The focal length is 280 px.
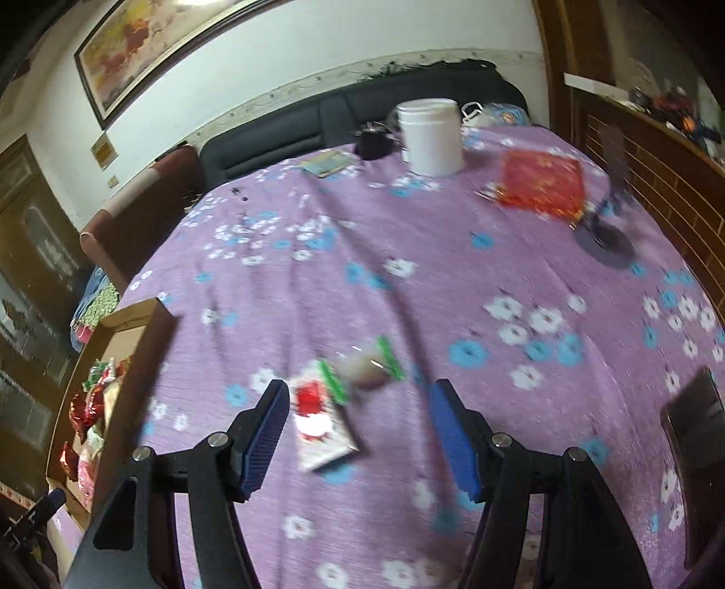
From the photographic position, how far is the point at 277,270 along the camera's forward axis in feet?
0.962

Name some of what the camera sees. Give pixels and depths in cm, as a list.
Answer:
- purple bench (453,281): 22.4 cm
- red-and-white snack packet (320,419): 16.2 cm
- green-ended candy (367,369): 17.3 cm

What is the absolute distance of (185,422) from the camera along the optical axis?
203mm

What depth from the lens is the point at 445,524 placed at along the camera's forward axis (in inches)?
4.51

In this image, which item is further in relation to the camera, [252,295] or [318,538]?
[252,295]

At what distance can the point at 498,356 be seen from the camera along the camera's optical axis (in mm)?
172

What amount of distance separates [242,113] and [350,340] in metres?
1.780

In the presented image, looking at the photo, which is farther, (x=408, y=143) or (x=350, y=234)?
(x=408, y=143)

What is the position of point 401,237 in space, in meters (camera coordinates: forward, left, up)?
(0.276, -0.045, 0.077)

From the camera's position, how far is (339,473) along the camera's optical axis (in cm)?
15.2

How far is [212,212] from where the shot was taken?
0.518 metres

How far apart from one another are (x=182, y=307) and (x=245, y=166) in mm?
1343

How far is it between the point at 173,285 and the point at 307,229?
23.1cm

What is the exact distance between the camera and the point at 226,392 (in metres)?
0.213

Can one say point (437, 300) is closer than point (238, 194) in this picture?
Yes

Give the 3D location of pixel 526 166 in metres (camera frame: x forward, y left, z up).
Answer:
(0.290, -0.230, 0.199)

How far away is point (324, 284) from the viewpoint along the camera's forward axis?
0.261 m

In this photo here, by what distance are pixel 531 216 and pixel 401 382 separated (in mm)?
229
